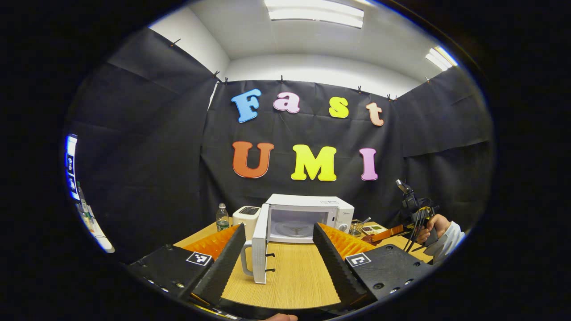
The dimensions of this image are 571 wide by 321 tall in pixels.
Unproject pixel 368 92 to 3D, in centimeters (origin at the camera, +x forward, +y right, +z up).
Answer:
(107.4, 87.4, 81.4)

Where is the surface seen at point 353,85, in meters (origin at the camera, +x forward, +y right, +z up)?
(1.106, 0.719, 0.884)

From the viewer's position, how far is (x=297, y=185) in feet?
3.236

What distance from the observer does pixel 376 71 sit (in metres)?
1.167

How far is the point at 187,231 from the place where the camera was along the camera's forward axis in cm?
73.2

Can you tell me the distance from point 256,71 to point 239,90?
2.282 feet

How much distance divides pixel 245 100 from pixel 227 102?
0.522ft

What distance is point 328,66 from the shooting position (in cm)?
123.6

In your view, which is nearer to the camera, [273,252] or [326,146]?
[273,252]

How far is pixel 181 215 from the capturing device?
2.364 ft

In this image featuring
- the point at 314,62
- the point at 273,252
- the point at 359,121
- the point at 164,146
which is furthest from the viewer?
the point at 314,62

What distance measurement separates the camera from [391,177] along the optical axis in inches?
34.59

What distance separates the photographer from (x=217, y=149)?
0.976 m

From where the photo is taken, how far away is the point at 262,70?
1.436 m

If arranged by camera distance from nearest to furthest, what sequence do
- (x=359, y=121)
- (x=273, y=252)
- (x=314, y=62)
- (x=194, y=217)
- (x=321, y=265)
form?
1. (x=321, y=265)
2. (x=273, y=252)
3. (x=194, y=217)
4. (x=359, y=121)
5. (x=314, y=62)

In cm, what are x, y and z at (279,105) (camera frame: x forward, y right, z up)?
(106.3, -2.2, 52.2)

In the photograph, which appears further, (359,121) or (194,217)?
(359,121)

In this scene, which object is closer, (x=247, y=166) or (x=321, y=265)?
(x=321, y=265)

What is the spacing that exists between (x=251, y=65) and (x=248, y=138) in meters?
1.373

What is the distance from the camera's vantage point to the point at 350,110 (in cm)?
103.5

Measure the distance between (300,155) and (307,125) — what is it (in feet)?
0.912

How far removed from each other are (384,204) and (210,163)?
1375 millimetres

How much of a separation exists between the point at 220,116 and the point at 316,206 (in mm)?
1016
